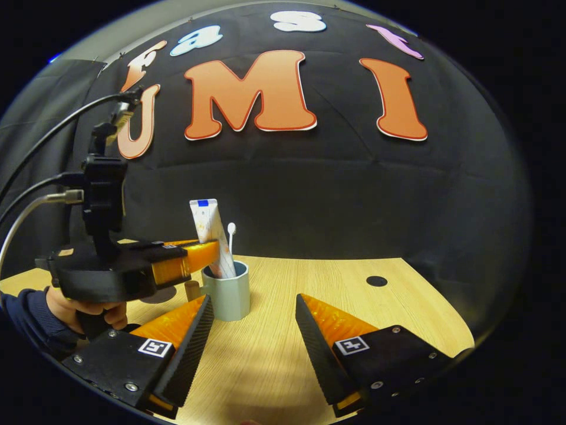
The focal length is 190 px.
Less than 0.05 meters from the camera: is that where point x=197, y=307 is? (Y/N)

N

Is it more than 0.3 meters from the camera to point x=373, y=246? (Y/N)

Y

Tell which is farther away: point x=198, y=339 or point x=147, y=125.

point x=147, y=125

